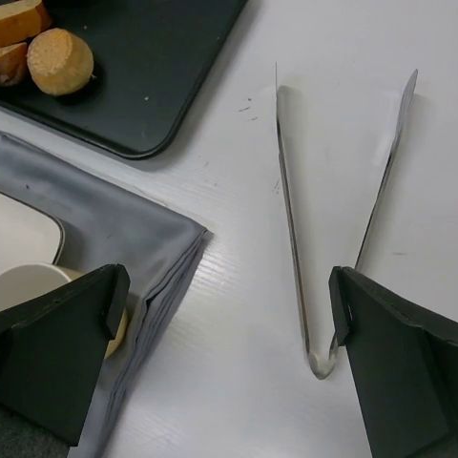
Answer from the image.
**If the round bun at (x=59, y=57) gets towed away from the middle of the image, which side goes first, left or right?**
left

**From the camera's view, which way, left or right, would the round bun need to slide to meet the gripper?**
right

